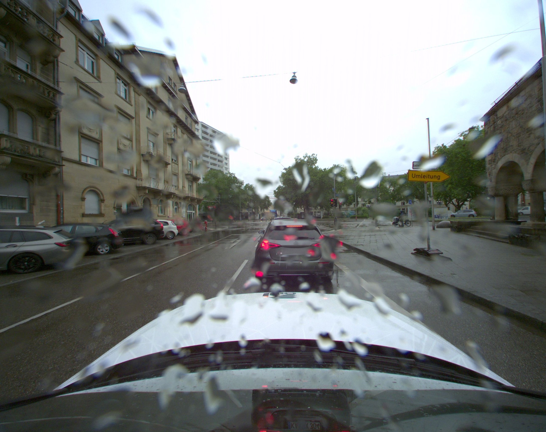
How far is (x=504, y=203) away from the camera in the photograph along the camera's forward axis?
1141 centimetres

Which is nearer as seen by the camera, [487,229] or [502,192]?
[487,229]

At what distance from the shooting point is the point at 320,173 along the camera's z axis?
61.4 meters

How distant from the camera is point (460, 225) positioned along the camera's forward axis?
38.9ft

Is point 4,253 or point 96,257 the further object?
point 96,257

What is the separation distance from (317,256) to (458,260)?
15.1 ft

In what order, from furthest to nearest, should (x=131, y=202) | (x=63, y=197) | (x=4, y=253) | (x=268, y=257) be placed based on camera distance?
(x=131, y=202), (x=63, y=197), (x=4, y=253), (x=268, y=257)

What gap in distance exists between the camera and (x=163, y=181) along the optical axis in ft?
84.4

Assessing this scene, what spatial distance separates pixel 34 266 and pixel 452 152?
44.7ft

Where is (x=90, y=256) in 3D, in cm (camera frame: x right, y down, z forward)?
(-844, 187, 924)

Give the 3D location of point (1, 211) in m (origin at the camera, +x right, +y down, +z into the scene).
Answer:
(-14.12, -0.15, 10.46)

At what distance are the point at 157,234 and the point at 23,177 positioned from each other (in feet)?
24.9

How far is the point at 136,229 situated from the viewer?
12476 millimetres

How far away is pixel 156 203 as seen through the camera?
23752 millimetres

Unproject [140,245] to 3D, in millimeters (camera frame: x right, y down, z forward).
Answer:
(-8465, 1855, 12705)

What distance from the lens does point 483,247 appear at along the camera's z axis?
720cm

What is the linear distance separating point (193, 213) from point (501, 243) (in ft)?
118

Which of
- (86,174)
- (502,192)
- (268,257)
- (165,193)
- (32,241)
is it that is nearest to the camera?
(268,257)

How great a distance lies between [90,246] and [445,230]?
19822 mm

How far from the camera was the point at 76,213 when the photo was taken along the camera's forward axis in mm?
14351

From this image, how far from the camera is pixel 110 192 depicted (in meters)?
17.3

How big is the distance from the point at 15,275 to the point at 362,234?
15769 millimetres
